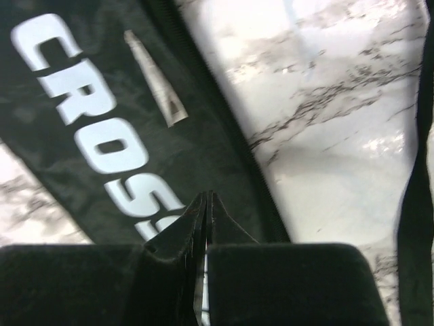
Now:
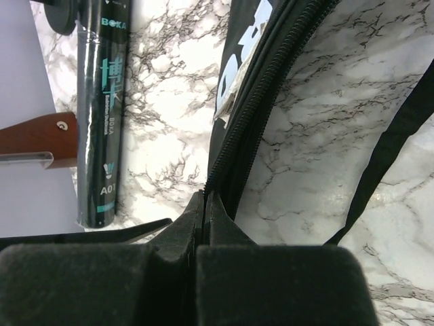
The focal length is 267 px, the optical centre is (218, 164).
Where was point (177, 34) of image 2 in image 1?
out of view
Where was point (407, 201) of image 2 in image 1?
hidden
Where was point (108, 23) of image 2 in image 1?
out of view
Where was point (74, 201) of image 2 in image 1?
out of view
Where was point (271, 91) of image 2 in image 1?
moved
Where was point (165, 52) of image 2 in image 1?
out of view
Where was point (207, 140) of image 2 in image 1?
hidden
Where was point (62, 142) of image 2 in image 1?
out of view
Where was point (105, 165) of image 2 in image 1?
out of view
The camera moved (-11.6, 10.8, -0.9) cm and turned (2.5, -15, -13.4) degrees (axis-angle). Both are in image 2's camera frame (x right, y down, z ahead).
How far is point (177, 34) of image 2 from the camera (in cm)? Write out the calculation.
Same point in image 1: out of view, so can't triangulate
Depth by eye ~ 34.4 cm
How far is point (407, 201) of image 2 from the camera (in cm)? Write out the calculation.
Same point in image 1: hidden, so can't triangulate
Depth by eye ~ 22.5 cm
